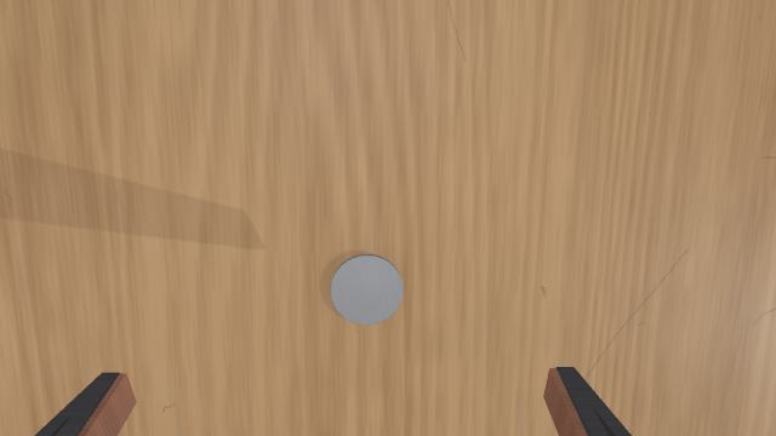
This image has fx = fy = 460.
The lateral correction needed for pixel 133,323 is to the left.
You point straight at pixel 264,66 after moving three centimetres left and seven centimetres up.
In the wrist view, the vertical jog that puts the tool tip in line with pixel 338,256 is one centimetre up.
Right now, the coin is four centimetres from the gripper tips.
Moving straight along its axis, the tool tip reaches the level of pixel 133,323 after four centimetres.
